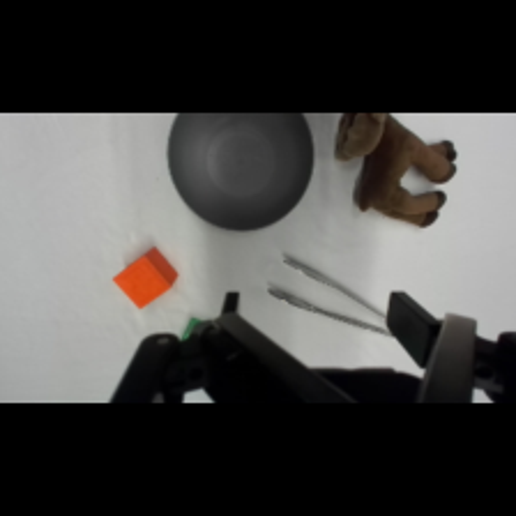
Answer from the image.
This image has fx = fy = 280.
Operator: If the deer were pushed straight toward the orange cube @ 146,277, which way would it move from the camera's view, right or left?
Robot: Left
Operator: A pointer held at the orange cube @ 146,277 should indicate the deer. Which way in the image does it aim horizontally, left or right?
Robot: Right
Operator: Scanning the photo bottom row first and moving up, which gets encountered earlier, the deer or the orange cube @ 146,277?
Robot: The orange cube
